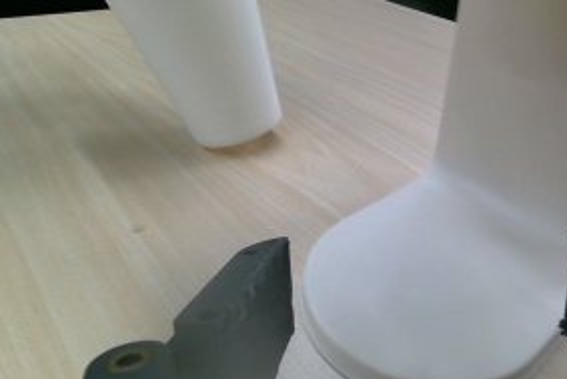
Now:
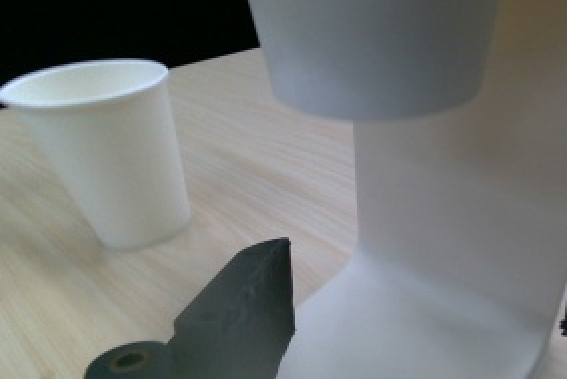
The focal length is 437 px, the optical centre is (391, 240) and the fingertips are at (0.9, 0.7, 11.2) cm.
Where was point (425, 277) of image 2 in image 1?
[498, 194]
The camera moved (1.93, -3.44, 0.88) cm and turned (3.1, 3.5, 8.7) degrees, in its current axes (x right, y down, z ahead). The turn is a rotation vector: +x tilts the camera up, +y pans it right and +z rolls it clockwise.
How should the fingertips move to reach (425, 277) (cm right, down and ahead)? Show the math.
Same point in image 1: (498, 194)
Lens distortion: small
Corrected for the turn = (498, 194) rotated by (-3.1, -3.5, -8.7) degrees = (463, 205)
Parallax in y = 205 - 277 = -72 px
Pixels from centre = 205 - 240 = -35 px
Depth = (focal length * move down - pixels from centre * move ahead) / parallax = (437 * (-3.44) - (-35) * 0.88) / (-72) = (-1503.28 - (-30.8)) / (-72) = -1472.48 / (-72) = 20.5 cm
Right of the camera = (x - centre x) * depth / focal length = (425 - 391) * 20.5 / 437 = 1.6 cm
Down from the camera = (y - centre y) * depth / focal length = (277 - 240) * 20.5 / 437 = 1.7 cm
Offset = (right, down, depth) - fingertips = (1.6, 1.7, 20.5) - (0.9, 0.7, 11.2) = (0.7, 1.0, 9.3) cm
If I closed now, would that point be between the fingertips? no
